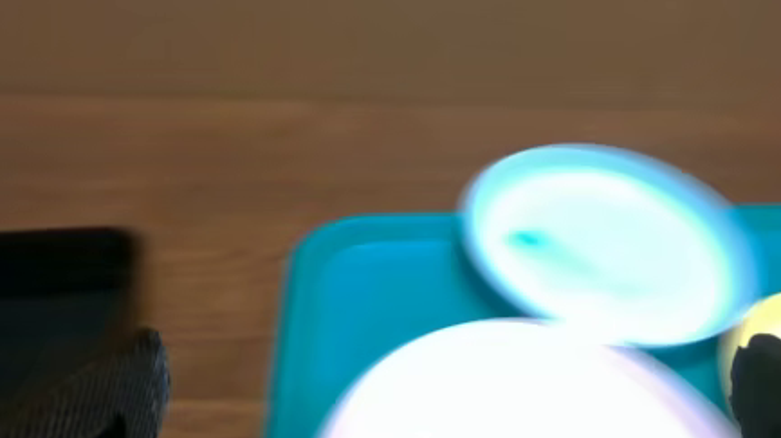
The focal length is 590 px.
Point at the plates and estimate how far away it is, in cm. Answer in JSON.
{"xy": [606, 233], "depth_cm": 41.2}
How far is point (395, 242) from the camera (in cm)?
40.2
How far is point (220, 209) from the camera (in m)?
0.43
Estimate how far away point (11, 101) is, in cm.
55.4
